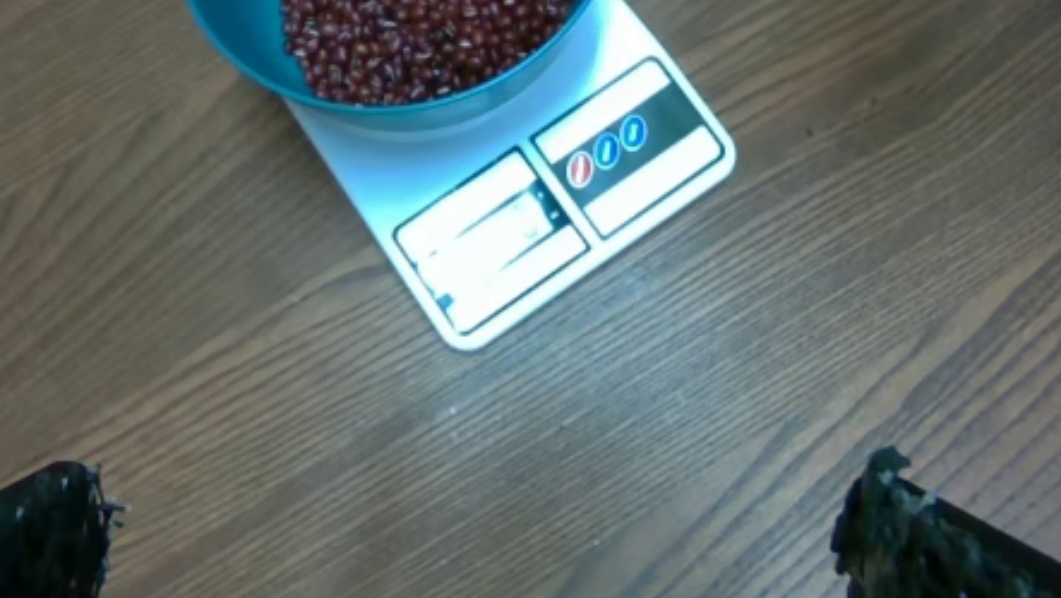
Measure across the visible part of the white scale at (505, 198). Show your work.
Actual size ≈ 15.4 cm
Edge pixels: (372, 234), (658, 43)
Size in pixels = √((658 - 372)² + (234 - 43)²) = 344 px
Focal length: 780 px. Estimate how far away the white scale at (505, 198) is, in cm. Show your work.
Distance from the camera = focal length · actual size / size in pixels = 780 · 15.4 / 344 = 34.9 cm
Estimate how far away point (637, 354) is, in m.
0.339
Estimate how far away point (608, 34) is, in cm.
35.3
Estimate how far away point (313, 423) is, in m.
0.345
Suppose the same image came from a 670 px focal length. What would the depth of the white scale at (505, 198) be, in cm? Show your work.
Distance from the camera = focal length · actual size / size in pixels = 670 · 15.4 / 344 = 30.0 cm
